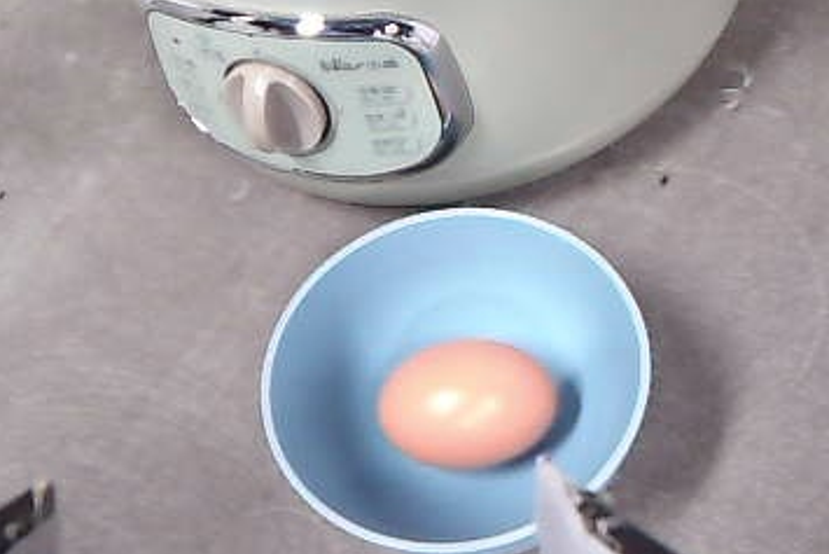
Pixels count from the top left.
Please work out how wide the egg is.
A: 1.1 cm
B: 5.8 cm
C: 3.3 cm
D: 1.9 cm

B

